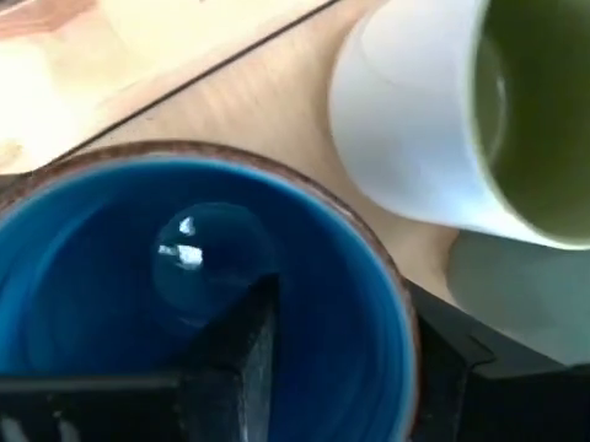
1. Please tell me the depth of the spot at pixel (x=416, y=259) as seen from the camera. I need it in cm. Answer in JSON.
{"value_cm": 20}
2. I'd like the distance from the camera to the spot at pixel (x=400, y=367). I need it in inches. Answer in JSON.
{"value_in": 3}
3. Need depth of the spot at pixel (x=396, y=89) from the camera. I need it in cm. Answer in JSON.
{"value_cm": 11}
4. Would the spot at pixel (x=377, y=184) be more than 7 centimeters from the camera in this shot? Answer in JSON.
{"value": true}
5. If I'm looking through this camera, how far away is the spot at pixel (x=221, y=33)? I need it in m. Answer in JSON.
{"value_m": 0.16}
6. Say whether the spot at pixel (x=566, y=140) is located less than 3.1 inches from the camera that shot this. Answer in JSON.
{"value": false}
